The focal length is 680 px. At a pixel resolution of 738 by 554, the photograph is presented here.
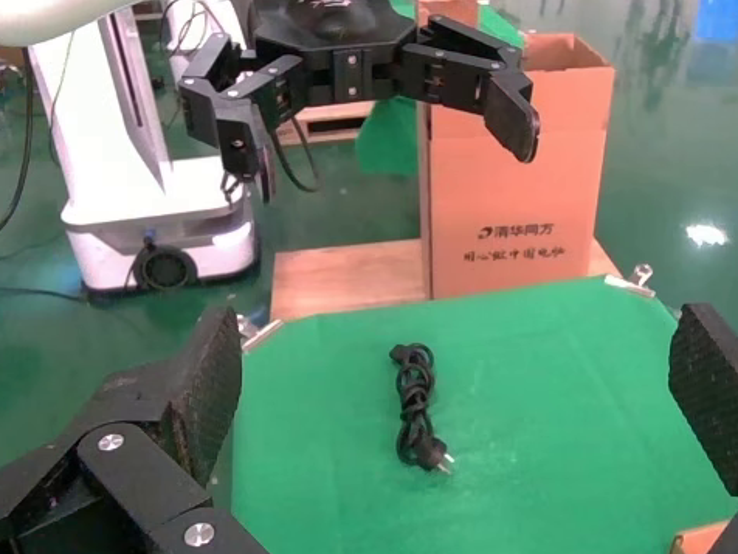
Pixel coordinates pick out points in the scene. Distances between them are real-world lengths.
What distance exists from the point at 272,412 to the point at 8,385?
407 millimetres

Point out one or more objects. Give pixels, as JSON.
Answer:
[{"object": "power cord", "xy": [420, 401]}, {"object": "tall printed carton", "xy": [517, 169]}]

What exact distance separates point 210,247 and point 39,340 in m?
0.265

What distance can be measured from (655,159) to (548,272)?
1.895ft

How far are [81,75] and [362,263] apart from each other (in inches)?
18.31

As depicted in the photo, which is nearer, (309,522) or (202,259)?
(309,522)

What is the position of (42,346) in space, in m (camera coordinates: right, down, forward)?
(-0.443, 0.096, 0.950)

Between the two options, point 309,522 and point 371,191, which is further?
point 371,191

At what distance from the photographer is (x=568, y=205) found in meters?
0.853

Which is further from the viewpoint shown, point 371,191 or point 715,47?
point 715,47

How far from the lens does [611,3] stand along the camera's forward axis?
242.1cm

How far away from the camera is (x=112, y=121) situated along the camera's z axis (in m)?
0.960

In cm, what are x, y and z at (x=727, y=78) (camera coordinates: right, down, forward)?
(93.4, -51.7, 169.9)

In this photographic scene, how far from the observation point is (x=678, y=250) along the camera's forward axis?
1027 millimetres

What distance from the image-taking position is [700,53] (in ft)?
6.249

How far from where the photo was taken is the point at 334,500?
0.589 meters

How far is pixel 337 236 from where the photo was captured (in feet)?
3.800

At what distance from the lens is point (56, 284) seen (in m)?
1.087
